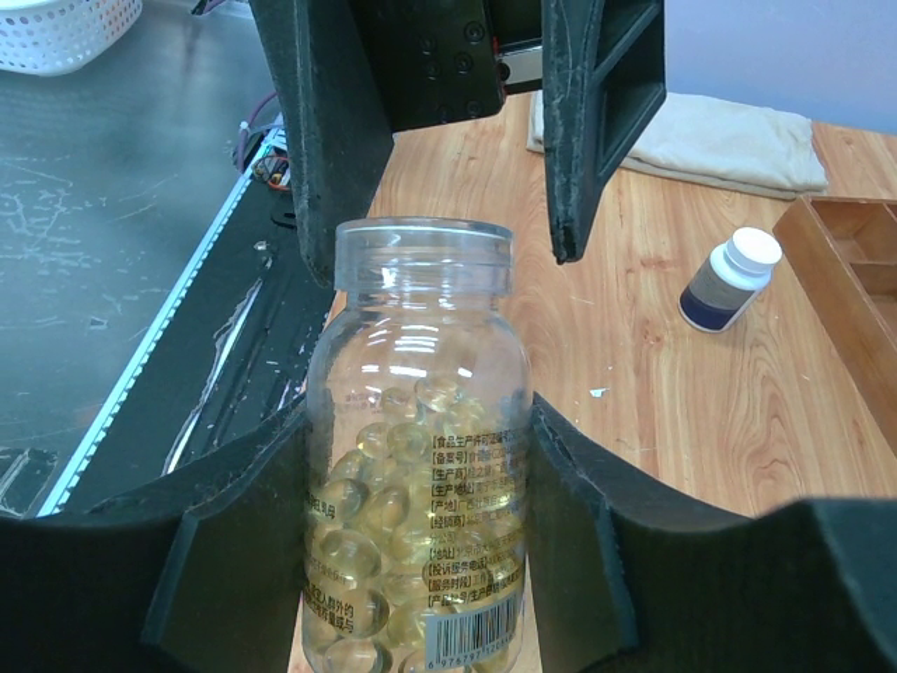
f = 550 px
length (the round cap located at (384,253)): 3.5 cm
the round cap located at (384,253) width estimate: 1.4 cm
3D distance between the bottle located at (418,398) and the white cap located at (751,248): 40.8 cm
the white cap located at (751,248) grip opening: 3.8 cm
